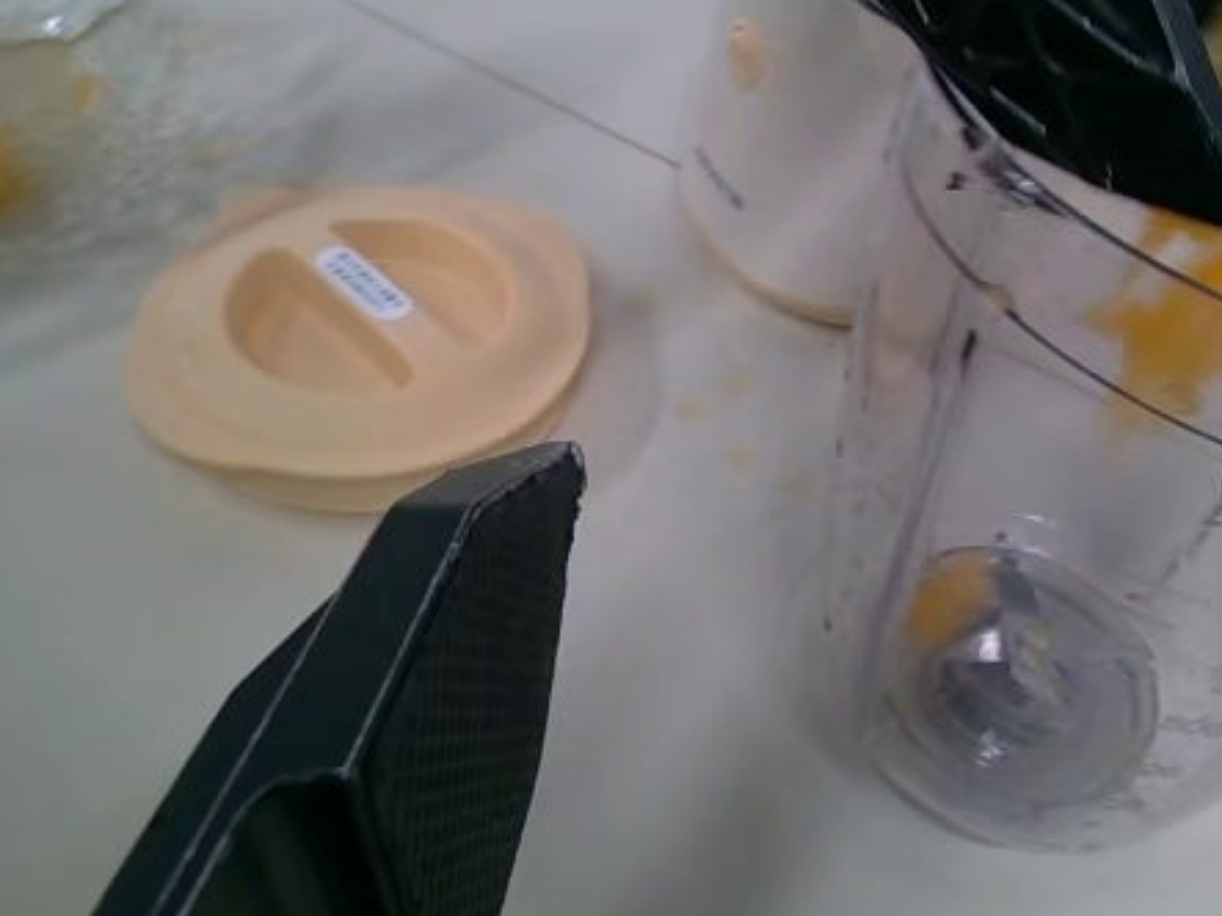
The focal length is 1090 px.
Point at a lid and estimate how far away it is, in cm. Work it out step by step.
Location: (368, 337)
Edge pixels: (131, 346), (583, 346)
Apparent span = 583 − 131 = 452 px
Physical span ≈ 12.7 cm
Distance from the camera = focal length × physical span / apparent span = 1090 × 12.7 / 452 = 30.6 cm
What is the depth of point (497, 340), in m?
0.332
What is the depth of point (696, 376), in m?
0.360
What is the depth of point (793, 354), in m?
0.376
